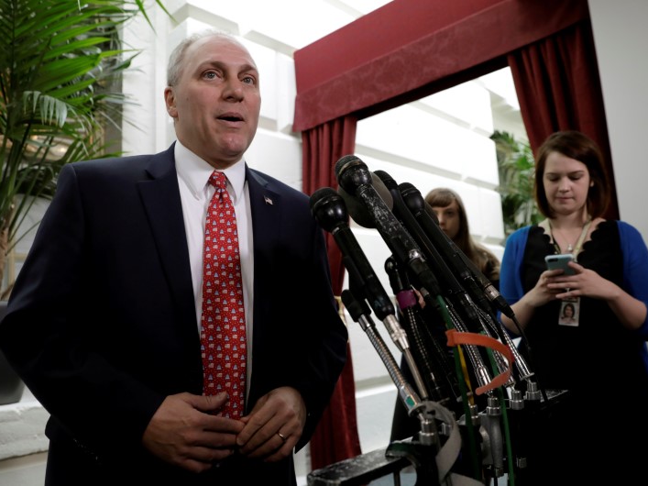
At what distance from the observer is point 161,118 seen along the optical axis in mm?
2953

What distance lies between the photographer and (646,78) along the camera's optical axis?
5.55 ft

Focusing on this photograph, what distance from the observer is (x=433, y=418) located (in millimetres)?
498

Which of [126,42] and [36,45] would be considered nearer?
[36,45]

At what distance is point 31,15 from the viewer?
211 cm

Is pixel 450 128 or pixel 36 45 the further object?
pixel 450 128

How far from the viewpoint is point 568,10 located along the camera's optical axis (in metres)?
2.07

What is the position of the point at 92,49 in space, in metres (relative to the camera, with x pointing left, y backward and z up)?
(1.24, -2.72, 1.03)

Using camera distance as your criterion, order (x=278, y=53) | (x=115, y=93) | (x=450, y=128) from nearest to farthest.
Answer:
(x=115, y=93) → (x=278, y=53) → (x=450, y=128)

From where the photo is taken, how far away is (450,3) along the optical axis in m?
2.60

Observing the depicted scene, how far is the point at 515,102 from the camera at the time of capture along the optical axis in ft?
19.1

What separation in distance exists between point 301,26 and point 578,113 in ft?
6.78

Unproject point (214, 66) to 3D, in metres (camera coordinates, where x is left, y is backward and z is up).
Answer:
(0.24, -1.11, 0.39)

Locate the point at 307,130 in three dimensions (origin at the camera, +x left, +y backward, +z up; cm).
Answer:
(11, -327, 73)

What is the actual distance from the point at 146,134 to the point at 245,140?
206 cm

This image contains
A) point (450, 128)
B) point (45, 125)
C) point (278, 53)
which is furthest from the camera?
point (450, 128)

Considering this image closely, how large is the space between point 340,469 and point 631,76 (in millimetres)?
1809

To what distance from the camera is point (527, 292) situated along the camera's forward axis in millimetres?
1448

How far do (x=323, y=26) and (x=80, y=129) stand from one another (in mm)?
1827

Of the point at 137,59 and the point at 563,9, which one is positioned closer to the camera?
the point at 563,9

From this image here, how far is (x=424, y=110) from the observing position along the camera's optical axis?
4123mm

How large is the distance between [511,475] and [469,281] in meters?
0.24

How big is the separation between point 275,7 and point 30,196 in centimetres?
191
